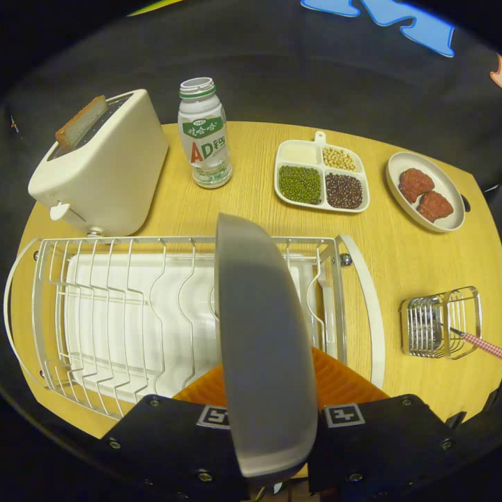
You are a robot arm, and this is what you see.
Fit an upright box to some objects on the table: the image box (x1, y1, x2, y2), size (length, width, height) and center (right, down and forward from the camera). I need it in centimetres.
white divided plate: [274, 131, 370, 213], [17.9, 15.8, 2.3], [11.5, -17.1, 35.2] cm

